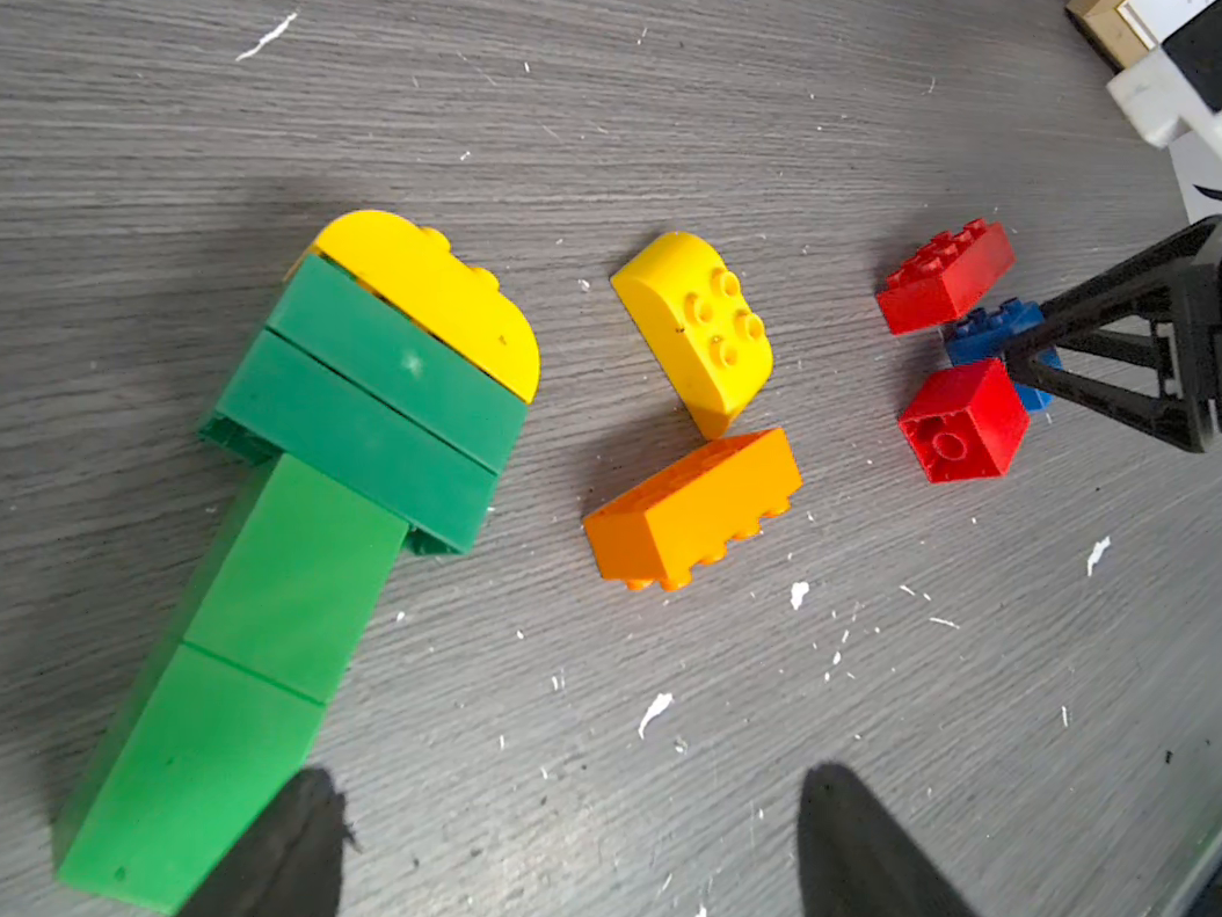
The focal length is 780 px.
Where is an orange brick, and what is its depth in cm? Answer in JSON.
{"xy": [664, 530], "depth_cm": 21.2}
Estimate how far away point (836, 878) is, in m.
0.081
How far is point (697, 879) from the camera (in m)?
0.233
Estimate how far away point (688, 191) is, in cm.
28.9
